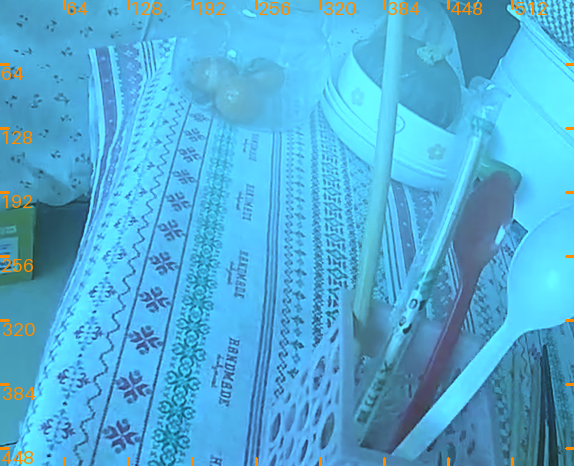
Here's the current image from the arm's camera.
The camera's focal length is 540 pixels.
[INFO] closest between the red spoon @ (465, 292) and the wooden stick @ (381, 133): The wooden stick.
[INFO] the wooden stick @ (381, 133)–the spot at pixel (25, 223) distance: 0.493 meters.
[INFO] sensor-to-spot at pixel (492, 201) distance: 0.220 meters.
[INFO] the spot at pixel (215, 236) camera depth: 0.352 meters.
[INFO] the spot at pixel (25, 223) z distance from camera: 0.558 meters.
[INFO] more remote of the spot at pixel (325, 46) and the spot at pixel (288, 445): The spot at pixel (325, 46).
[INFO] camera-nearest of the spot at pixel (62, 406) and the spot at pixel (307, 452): The spot at pixel (307, 452).
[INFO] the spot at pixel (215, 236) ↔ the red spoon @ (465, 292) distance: 0.178 meters.
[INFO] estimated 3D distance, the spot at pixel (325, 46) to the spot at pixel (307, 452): 0.390 meters.
